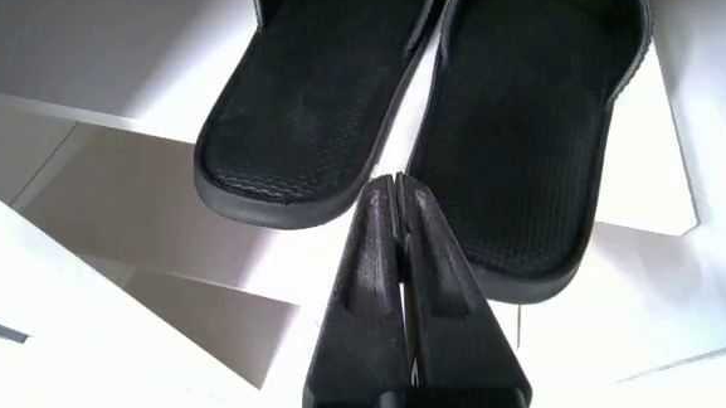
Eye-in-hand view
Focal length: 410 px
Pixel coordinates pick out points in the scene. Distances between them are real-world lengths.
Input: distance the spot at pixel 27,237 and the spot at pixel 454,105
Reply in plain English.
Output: The spot at pixel 27,237 and the spot at pixel 454,105 sit about 25.2 cm from each other.
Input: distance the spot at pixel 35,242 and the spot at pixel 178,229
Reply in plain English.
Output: The spot at pixel 35,242 and the spot at pixel 178,229 sit about 19.1 cm from each other.
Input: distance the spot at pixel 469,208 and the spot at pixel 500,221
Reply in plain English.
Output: The spot at pixel 469,208 and the spot at pixel 500,221 sit about 1.3 cm from each other.
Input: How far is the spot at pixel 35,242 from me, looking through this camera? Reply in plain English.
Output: The spot at pixel 35,242 lies at roughly 24.4 cm from the camera.
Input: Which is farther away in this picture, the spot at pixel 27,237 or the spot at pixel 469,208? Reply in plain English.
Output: Seen from the camera, of the spot at pixel 27,237 and the spot at pixel 469,208 the further one is the spot at pixel 27,237.
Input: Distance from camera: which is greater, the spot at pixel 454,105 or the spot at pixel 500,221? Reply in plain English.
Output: From the camera's viewpoint, the farther of the spot at pixel 454,105 and the spot at pixel 500,221 is the spot at pixel 454,105.
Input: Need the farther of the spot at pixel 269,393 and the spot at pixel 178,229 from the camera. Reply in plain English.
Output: Ranking the spot at pixel 269,393 and the spot at pixel 178,229 by depth, the farther comes out as the spot at pixel 269,393.
